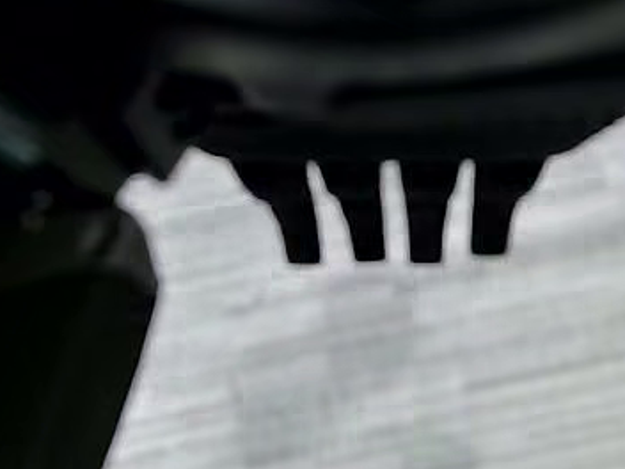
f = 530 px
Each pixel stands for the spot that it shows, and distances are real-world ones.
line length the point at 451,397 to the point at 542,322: 14 centimeters
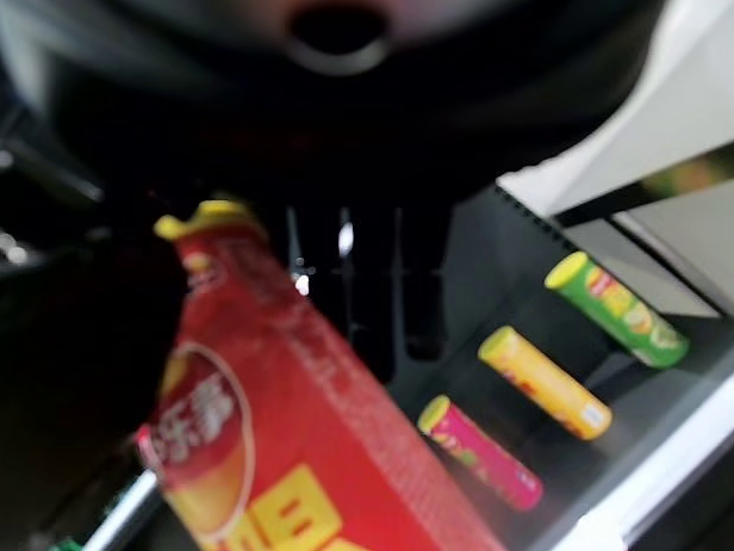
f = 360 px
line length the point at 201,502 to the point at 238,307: 4 centimeters
